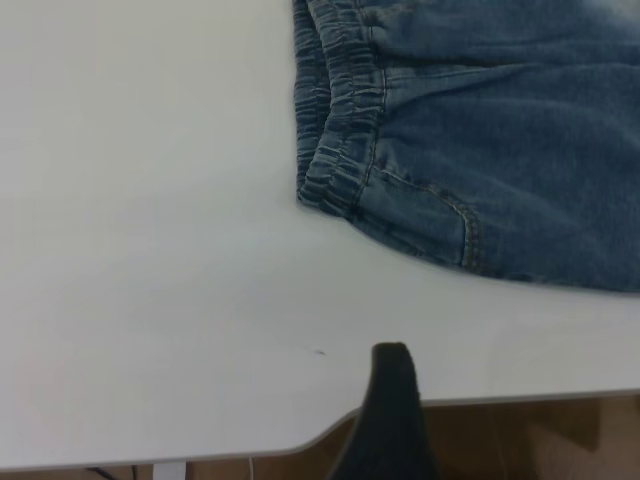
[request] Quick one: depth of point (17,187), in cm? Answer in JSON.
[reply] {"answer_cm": 46.9}
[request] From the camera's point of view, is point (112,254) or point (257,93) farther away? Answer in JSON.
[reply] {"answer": "point (257,93)"}
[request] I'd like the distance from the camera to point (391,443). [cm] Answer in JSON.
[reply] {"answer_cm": 8.9}
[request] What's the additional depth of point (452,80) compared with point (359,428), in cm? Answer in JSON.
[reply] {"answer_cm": 39.2}
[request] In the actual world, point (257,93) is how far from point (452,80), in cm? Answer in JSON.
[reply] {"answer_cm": 16.0}
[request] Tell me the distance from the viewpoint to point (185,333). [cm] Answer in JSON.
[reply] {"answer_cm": 41.0}
